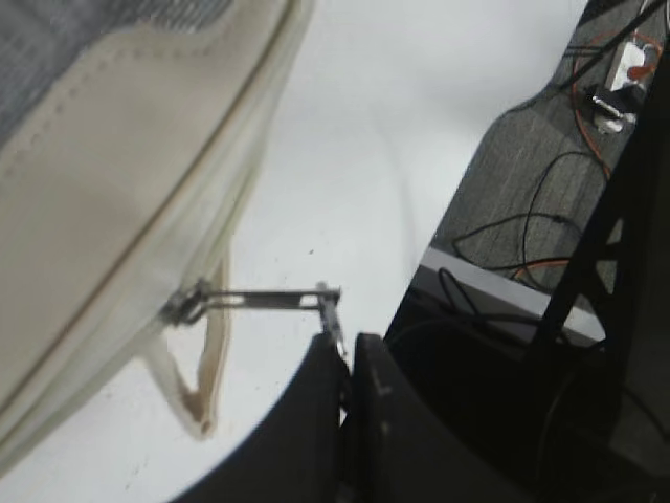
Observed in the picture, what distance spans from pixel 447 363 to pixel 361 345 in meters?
0.470

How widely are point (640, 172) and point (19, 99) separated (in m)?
0.404

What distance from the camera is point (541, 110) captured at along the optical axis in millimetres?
1550

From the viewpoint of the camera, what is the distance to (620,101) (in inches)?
67.01

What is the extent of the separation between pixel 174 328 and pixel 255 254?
0.164 feet

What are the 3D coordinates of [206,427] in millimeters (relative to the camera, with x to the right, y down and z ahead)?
(-42, 62, 168)

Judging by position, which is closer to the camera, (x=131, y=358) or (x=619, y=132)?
(x=131, y=358)

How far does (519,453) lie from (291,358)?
0.272 meters

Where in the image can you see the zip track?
[157,225]

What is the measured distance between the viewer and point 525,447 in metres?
0.431

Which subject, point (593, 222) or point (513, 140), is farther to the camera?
point (513, 140)

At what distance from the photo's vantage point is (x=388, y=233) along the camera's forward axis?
0.279 meters

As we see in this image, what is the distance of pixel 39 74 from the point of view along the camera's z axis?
20.7 centimetres

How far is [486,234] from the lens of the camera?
1.456 m

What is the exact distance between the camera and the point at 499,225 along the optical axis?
147.3 cm

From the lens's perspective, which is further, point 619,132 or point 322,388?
point 619,132

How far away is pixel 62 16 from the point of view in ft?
0.696

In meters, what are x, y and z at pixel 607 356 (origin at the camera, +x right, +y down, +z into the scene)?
(0.230, 0.103, 0.439)
